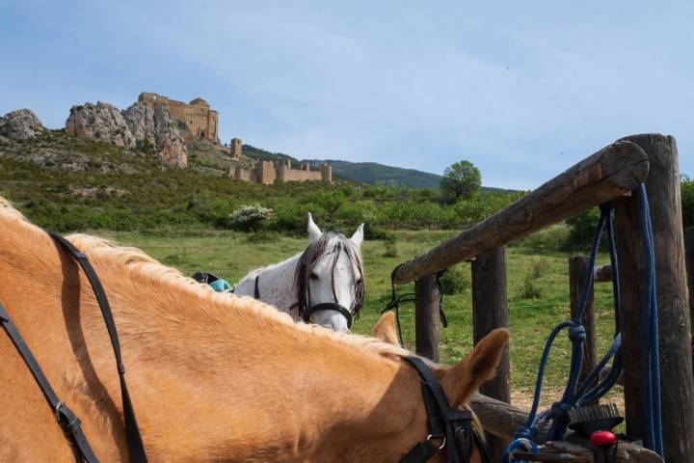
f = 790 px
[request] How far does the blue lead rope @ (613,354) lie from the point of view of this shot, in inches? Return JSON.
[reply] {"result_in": 88.5}
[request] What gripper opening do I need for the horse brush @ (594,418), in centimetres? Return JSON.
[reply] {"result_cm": 6.7}
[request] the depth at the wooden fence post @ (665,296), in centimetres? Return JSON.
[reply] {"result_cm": 201.8}
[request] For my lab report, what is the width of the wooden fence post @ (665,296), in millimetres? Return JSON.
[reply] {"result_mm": 155}
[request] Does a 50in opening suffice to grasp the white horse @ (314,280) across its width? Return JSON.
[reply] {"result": true}
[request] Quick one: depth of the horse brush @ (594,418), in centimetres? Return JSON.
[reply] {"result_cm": 212.1}
